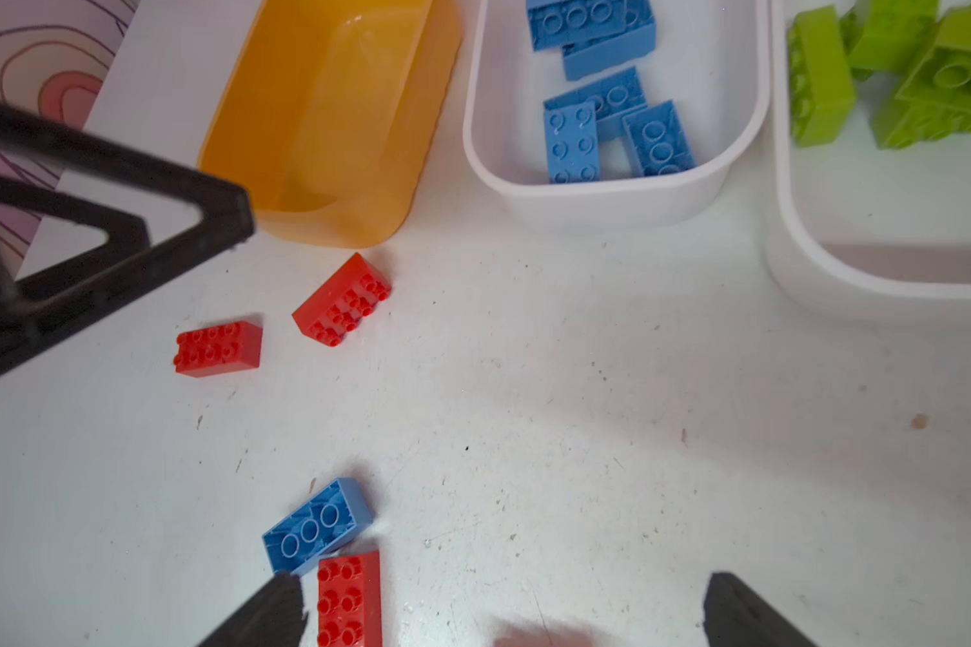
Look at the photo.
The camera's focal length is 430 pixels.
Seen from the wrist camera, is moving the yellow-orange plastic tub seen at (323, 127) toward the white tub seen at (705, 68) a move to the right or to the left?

right

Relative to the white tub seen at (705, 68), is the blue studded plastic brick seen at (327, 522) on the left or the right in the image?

left

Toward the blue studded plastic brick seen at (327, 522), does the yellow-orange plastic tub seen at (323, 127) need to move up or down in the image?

down

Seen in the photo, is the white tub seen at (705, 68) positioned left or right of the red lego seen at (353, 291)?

right

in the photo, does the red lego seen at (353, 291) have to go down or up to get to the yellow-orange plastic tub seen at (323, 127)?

up

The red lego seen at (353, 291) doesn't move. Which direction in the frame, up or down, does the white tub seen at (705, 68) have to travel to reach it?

down

